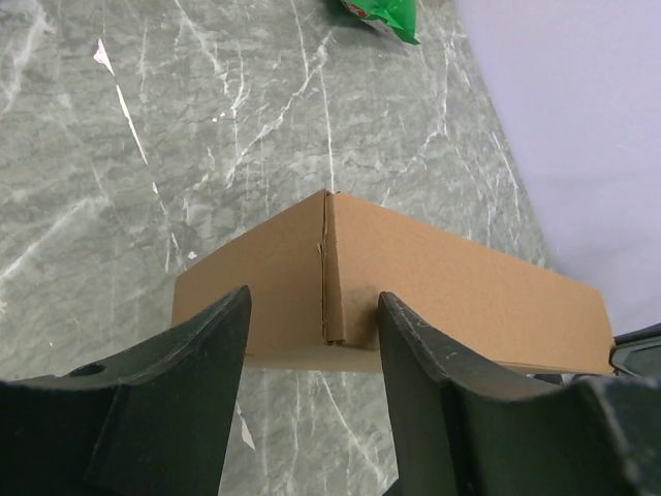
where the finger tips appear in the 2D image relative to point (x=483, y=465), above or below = Above.
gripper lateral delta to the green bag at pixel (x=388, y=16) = 6.9 centimeters right.
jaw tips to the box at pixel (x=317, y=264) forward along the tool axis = 1.5 centimeters.
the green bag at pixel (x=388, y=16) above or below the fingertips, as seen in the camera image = Above.
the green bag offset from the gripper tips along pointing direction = 42.4 centimeters.
